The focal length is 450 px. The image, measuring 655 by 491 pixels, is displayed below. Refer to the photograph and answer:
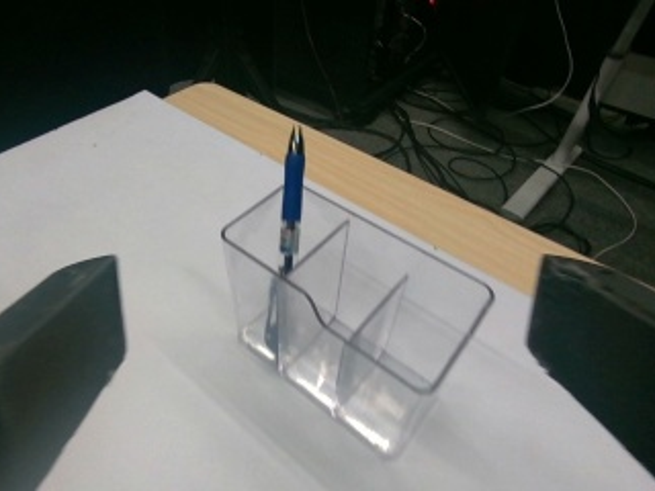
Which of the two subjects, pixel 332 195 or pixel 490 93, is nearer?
pixel 332 195

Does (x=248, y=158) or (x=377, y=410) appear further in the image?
(x=248, y=158)

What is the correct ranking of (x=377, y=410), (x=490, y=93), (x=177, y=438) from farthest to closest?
(x=490, y=93), (x=177, y=438), (x=377, y=410)

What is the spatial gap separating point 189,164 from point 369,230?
25.6 centimetres

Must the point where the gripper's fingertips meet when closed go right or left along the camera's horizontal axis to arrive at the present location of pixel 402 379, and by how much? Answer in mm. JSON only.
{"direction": "right", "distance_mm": 34}

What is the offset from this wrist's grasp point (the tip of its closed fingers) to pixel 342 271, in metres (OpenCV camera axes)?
(0.011, 0.007, 0.153)

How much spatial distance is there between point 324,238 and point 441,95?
1.829 meters

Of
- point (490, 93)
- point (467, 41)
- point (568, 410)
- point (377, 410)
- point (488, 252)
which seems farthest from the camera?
point (467, 41)

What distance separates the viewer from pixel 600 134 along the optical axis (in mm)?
1772

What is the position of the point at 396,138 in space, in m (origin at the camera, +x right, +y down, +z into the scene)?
(0.245, -0.392, 1.653)

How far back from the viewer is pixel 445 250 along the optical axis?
0.398 m

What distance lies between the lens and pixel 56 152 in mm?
428

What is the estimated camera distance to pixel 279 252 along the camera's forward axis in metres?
0.256

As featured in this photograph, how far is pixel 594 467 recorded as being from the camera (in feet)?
0.854

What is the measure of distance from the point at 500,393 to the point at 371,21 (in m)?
1.411

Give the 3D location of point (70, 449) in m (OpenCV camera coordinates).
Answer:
(-0.147, 0.117, 0.239)

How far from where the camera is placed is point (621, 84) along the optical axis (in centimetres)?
138.5

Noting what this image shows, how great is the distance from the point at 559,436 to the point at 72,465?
278 mm

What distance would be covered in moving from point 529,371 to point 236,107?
16.98 inches

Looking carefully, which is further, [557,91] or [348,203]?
[557,91]

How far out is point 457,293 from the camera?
225 mm

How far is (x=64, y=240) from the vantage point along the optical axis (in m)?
0.347

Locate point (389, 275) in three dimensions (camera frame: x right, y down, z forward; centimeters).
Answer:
(3.3, 1.6, 24.9)

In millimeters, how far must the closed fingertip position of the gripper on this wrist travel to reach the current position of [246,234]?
135

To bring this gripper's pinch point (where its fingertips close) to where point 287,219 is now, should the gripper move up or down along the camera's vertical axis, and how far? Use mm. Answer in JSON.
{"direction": "up", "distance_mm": 22}

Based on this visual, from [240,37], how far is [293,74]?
0.850ft

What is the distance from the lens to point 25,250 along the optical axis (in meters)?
0.337
